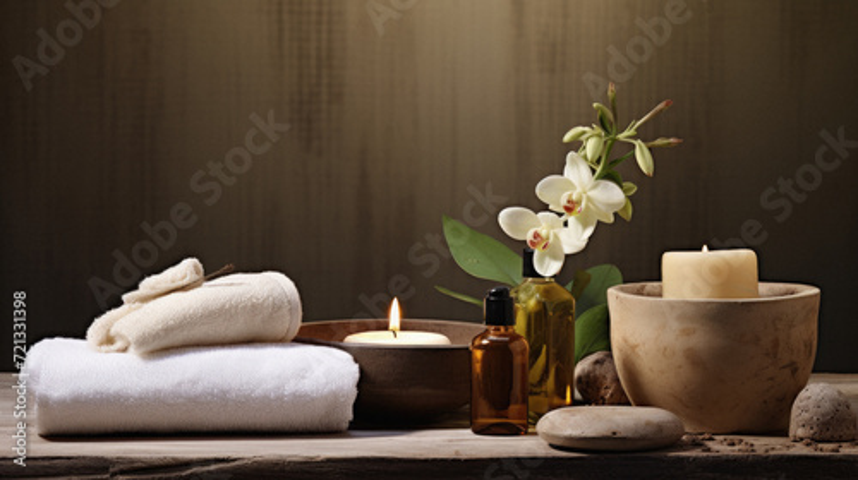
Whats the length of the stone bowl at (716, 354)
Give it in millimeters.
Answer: I make the stone bowl at (716, 354) about 167 millimeters.
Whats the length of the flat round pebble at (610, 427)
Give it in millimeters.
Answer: I make the flat round pebble at (610, 427) about 116 millimeters.
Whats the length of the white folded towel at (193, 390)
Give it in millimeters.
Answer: I make the white folded towel at (193, 390) about 263 millimeters.
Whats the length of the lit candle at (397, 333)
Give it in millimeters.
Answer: I make the lit candle at (397, 333) about 90 millimeters.
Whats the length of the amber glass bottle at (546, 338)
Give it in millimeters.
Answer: I make the amber glass bottle at (546, 338) about 139 millimeters.
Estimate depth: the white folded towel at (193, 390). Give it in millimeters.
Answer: Depth: 1217 millimeters.
